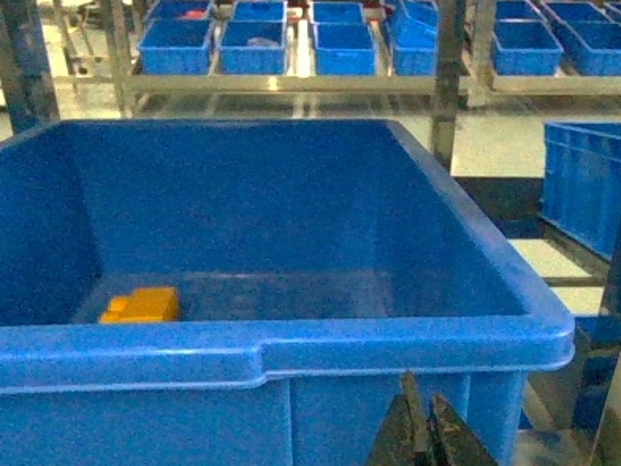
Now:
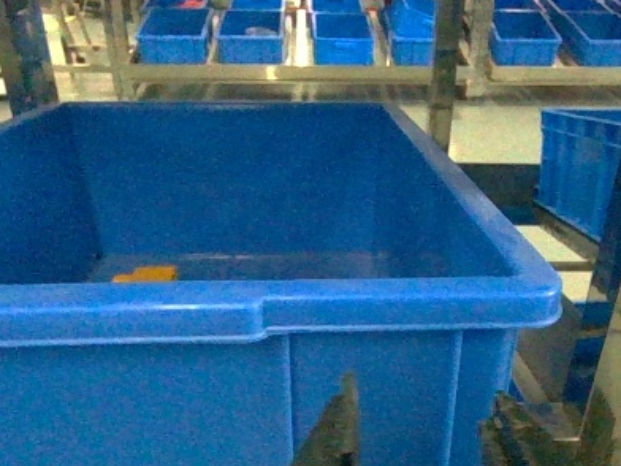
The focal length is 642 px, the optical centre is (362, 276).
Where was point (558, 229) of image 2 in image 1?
[563, 243]
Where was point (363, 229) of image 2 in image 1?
[366, 247]
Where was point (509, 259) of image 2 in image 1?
[518, 295]
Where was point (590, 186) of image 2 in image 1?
[594, 200]
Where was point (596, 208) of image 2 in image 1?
[602, 223]
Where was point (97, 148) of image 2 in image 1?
[96, 166]
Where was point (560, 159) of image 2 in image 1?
[564, 173]
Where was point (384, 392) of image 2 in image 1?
hidden
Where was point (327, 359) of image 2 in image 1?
[329, 403]
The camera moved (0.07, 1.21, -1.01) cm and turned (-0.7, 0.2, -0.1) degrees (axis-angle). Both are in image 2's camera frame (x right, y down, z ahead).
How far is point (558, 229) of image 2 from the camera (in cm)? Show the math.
In image 1: (563, 243)
Lens distortion: small
With the camera's turn undone = (563, 243) rotated by (0.7, -0.2, 0.1) degrees = (561, 236)
Parallax in y = 236 - 229 = 7 px, too small to triangulate
Estimated depth: about 104.1 cm
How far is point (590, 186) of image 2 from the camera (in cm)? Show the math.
In image 1: (594, 200)
Lens distortion: small
With the camera's turn undone = (594, 200) rotated by (0.7, -0.2, 0.1) degrees = (592, 193)
Parallax in y = 193 - 186 = 7 px, too small to triangulate
Estimated depth: about 91.2 cm
